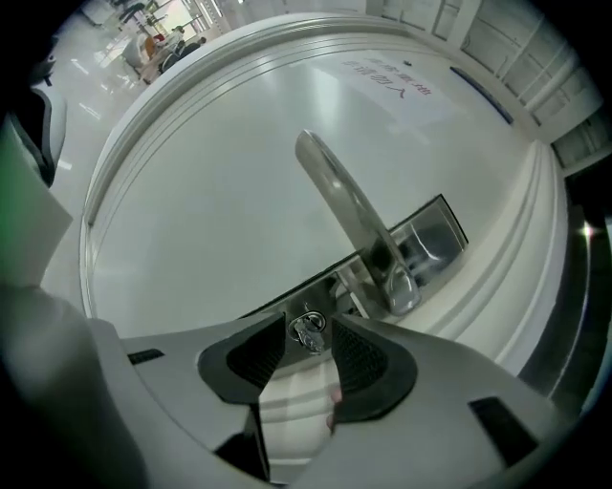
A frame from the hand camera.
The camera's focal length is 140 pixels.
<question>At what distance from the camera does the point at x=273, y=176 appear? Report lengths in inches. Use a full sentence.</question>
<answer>In camera coordinates, the point at x=273, y=176 has a depth of 6.3 inches.</answer>
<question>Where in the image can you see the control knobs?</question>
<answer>I don't see the control knobs anywhere in the frame.</answer>
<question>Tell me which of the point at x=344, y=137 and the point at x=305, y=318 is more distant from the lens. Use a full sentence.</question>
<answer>Given the point at x=344, y=137 and the point at x=305, y=318, the farther one from the lens is the point at x=344, y=137.</answer>
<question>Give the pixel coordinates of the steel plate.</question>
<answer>x=435, y=234</answer>
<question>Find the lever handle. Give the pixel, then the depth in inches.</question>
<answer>x=344, y=204, 3.1 inches</answer>
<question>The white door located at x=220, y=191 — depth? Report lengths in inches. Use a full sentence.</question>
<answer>Relative to the camera, the white door located at x=220, y=191 sits at a depth of 6.6 inches.</answer>
